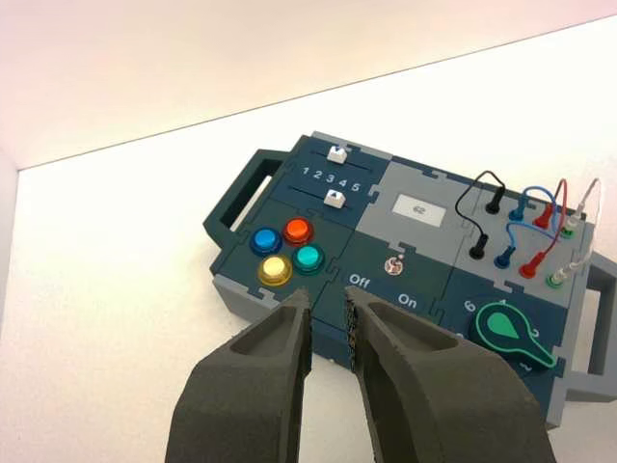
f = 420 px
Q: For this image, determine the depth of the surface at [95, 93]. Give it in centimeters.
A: 56.0 cm.
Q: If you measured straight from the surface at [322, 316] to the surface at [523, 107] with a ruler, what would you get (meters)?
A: 0.465 m.
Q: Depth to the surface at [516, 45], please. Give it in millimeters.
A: 692 mm.
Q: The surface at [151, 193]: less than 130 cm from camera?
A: Yes.
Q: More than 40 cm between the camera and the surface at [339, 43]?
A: Yes.
